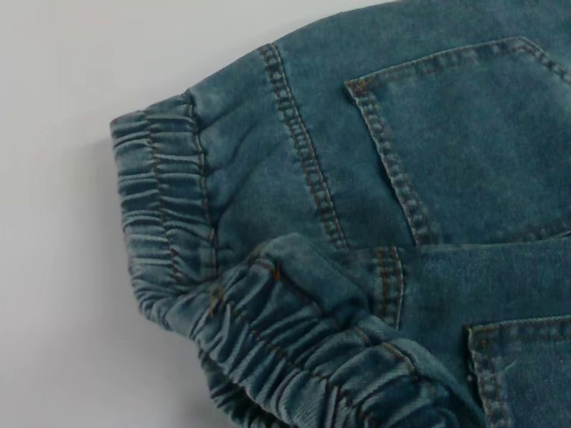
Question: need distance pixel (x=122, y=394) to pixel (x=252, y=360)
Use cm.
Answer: 6.3

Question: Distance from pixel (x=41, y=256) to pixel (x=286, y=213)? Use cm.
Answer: 12.7

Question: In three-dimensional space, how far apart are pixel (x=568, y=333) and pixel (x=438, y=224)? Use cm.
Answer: 7.9

